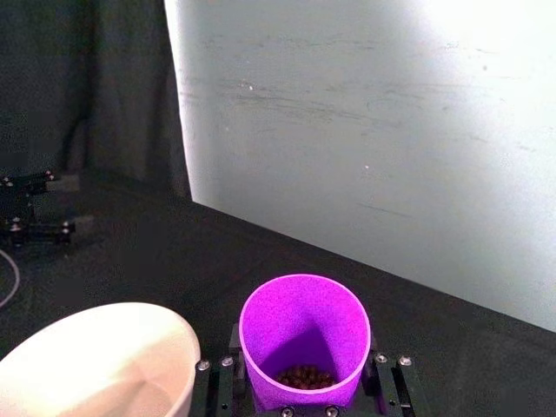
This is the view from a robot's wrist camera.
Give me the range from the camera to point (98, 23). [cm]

Around 78.3 centimetres.

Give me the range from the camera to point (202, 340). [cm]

Around 35.6 centimetres.

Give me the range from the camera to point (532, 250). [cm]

Around 61.6 centimetres.

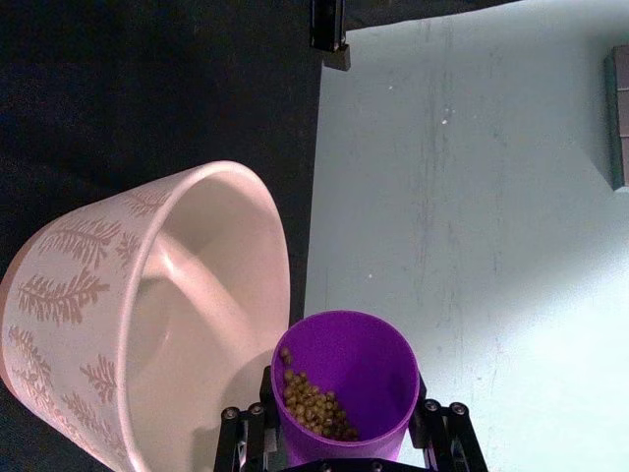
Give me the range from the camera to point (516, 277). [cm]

Around 70.7 centimetres.

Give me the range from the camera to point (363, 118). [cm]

Around 84.1 centimetres.

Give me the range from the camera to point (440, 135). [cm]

Around 78.9 centimetres.

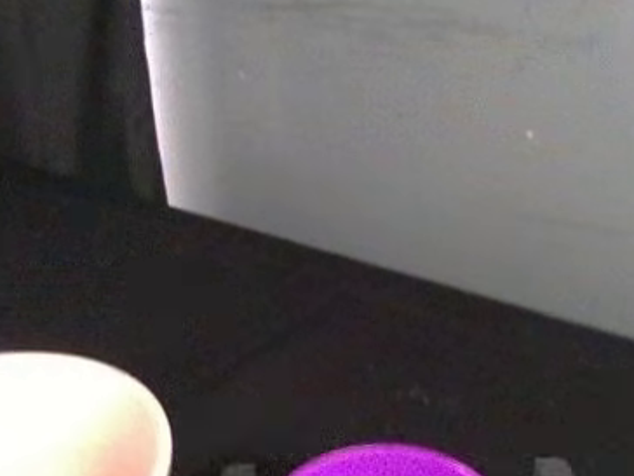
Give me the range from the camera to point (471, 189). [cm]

Around 77.2 centimetres.

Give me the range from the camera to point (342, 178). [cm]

Around 88.0 centimetres.

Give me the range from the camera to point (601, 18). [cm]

Around 63.1 centimetres.

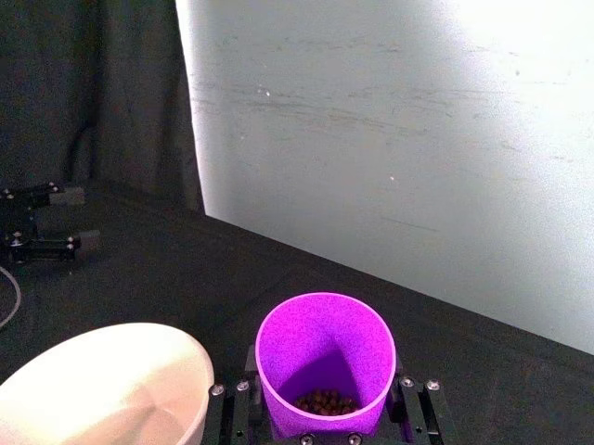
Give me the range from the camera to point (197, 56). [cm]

Around 93.2 centimetres.

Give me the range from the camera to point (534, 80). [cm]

Around 55.1 centimetres.

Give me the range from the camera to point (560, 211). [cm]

Around 59.4 centimetres.

